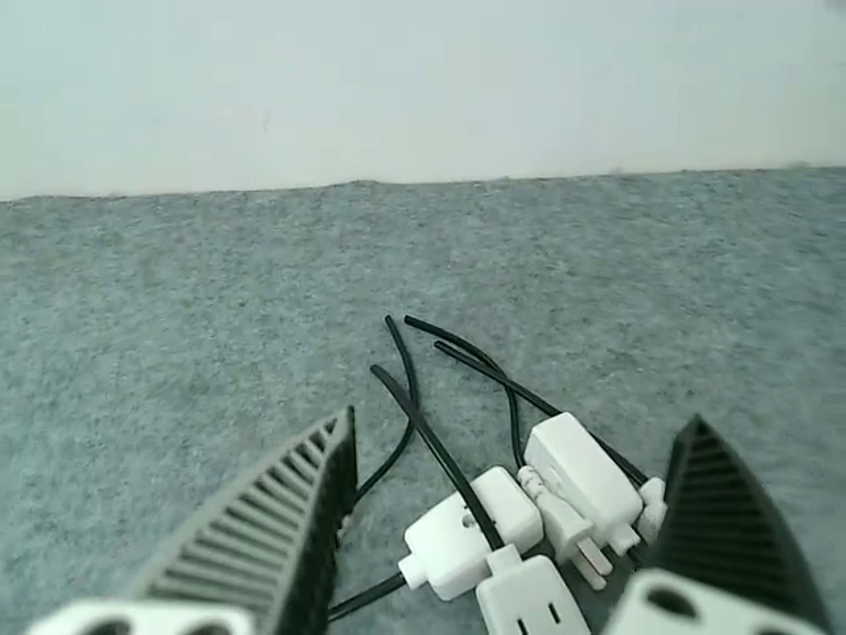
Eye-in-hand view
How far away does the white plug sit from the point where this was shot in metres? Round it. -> approx. 0.21 m
